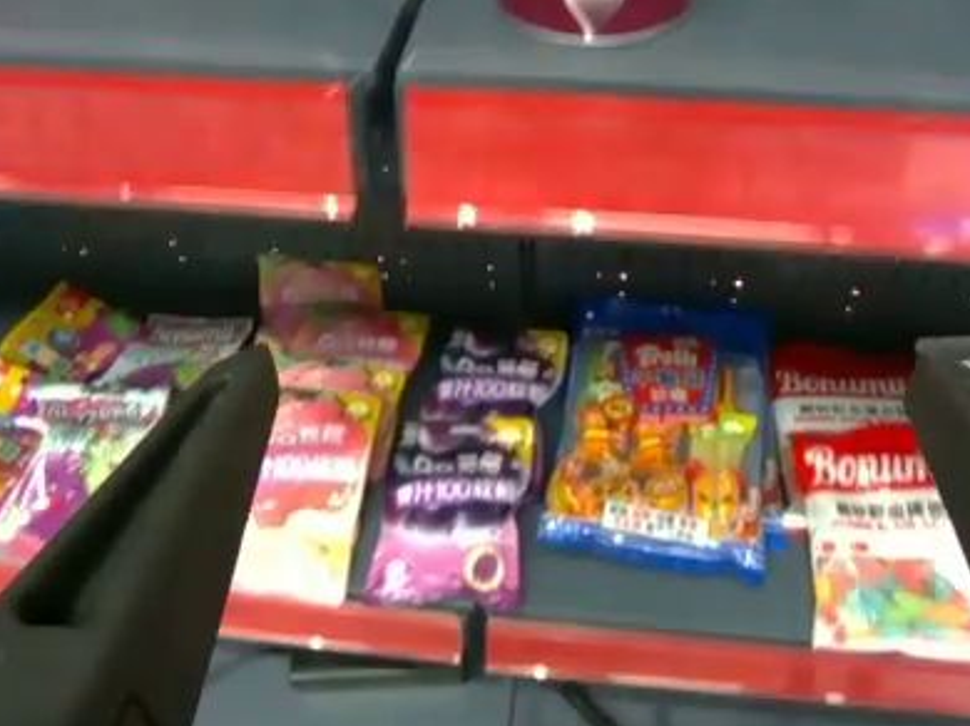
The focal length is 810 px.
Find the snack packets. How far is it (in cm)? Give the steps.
Pixel: (650, 438)
Edge pixels: (563, 417), (774, 451)
Apparent span = sqrt((774 - 563)**2 + (451 - 417)**2) = 214 px
Actual span ~ 16.0 cm
Depth = focal length * actual span / apparent span = 810 * 16.0 / 214 = 60.6 cm
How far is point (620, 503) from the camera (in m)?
0.569
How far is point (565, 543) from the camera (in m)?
0.575
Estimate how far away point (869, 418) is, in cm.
61.2
